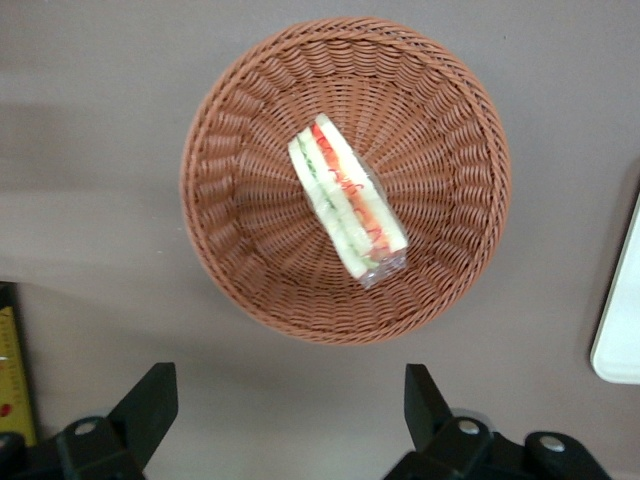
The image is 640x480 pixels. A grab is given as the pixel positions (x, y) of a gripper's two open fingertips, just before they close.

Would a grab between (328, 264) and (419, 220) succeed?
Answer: Yes

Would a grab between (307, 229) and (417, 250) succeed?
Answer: Yes

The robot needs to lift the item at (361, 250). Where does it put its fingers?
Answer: [[332, 256], [398, 192]]

